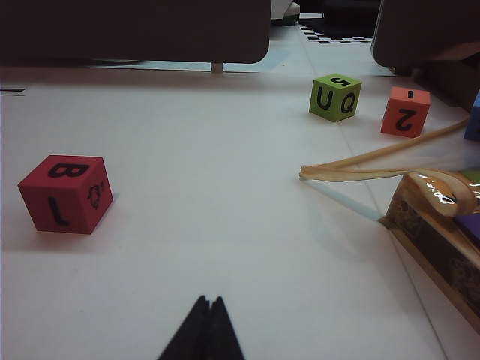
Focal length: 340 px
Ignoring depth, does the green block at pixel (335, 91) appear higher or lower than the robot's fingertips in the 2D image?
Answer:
Higher.
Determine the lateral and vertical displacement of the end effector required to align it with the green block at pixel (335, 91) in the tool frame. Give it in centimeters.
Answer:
Right 13.0 cm and down 6.7 cm.
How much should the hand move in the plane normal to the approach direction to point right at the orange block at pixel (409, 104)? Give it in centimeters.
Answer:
Right 22.0 cm and down 7.2 cm.
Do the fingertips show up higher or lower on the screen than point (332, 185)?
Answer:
Lower.
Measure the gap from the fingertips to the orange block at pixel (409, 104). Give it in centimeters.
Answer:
~44.6 cm.
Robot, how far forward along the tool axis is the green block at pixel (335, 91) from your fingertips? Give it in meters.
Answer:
~0.421 m.
